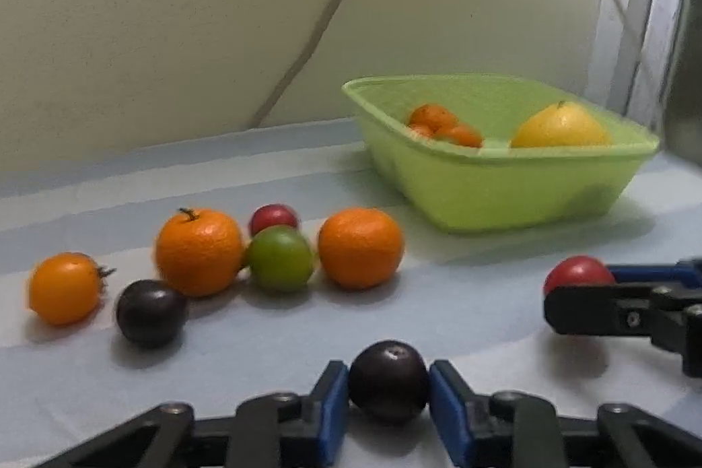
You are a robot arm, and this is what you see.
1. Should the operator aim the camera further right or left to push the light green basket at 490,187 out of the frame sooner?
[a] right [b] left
[b]
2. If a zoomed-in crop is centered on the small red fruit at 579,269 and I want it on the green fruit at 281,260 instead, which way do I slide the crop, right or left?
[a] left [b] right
[a]
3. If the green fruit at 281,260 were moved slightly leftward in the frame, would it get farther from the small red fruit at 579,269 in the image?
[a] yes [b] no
[a]
